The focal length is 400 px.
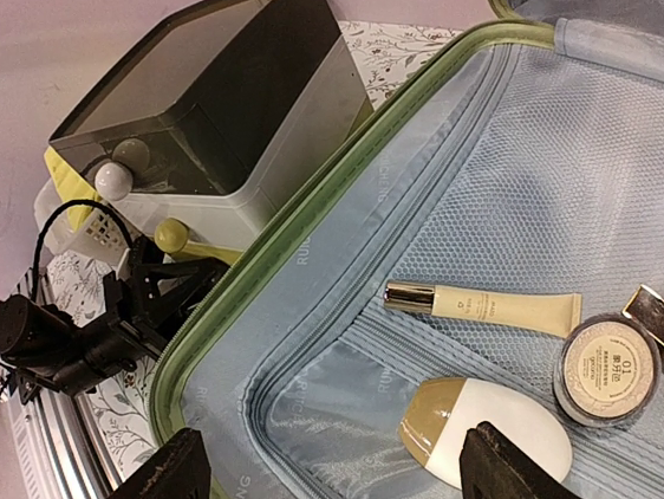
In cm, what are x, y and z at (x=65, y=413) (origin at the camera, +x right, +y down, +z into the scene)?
(-33.5, 20.8, 40.2)

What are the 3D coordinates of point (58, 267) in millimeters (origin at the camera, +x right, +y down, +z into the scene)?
(-478, 34, 593)

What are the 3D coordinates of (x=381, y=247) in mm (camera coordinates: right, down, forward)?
(31, -1, 254)

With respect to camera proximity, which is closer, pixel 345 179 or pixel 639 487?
pixel 639 487

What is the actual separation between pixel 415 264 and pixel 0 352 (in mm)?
343

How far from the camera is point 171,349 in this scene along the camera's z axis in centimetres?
22.8

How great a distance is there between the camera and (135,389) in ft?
1.248

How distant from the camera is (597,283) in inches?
8.48

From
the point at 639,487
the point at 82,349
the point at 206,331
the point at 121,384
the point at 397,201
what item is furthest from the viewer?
the point at 121,384

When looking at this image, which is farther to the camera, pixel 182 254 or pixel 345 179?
pixel 182 254

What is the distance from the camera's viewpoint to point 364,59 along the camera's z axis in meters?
0.555

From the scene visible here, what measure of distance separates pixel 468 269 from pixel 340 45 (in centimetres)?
21.3

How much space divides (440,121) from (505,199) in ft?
0.250

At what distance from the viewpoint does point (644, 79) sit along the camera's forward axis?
219mm

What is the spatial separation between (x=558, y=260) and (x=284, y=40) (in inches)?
9.34

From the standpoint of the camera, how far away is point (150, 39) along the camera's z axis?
0.355 meters

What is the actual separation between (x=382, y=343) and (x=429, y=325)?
30 mm

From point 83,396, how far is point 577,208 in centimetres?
53.7

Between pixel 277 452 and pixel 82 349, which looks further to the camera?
pixel 82 349

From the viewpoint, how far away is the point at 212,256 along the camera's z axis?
1.109ft

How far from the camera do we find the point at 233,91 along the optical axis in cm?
22.5

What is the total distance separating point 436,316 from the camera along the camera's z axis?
23.6 centimetres

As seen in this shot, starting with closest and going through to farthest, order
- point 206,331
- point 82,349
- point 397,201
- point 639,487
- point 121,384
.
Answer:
1. point 639,487
2. point 206,331
3. point 397,201
4. point 82,349
5. point 121,384
